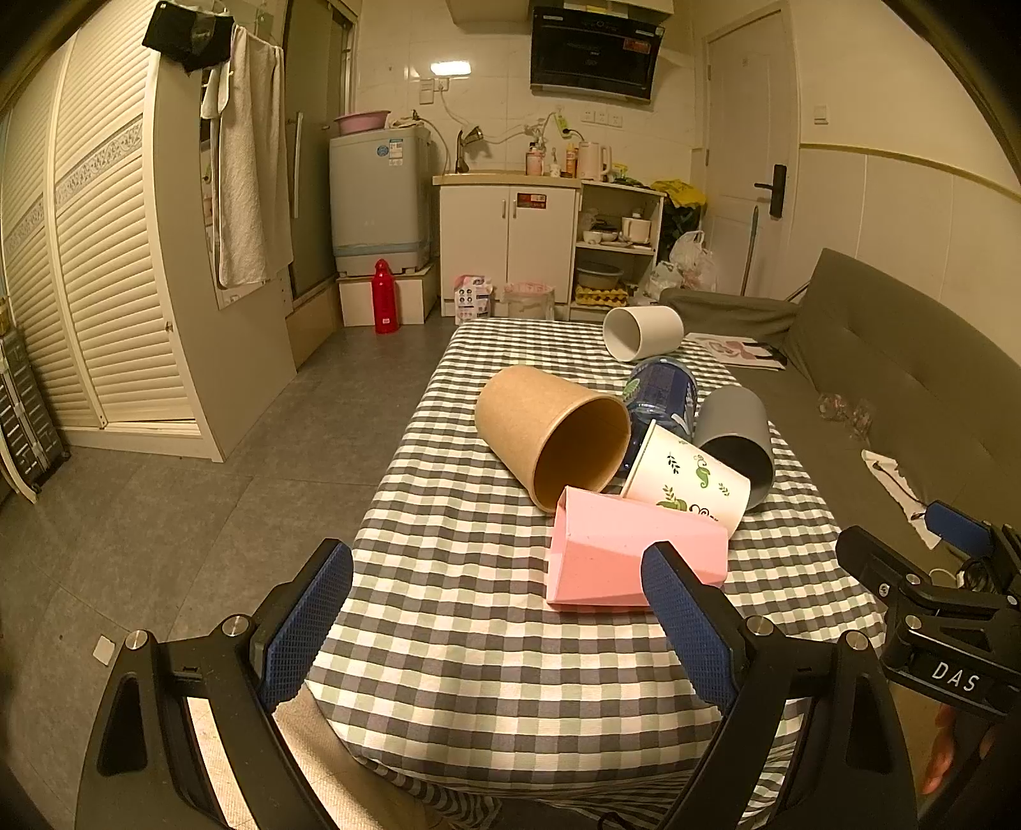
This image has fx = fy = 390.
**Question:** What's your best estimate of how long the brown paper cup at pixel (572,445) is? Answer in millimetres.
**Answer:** around 113 millimetres

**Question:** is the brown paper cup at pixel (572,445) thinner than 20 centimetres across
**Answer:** yes

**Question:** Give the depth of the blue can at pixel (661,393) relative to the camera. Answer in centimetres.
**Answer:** around 28.7 centimetres

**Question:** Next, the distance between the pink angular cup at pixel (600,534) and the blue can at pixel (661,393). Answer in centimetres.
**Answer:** around 15.5 centimetres

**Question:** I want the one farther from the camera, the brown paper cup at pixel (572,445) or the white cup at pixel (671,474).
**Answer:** the brown paper cup

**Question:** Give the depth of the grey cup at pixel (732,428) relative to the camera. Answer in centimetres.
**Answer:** around 24.8 centimetres

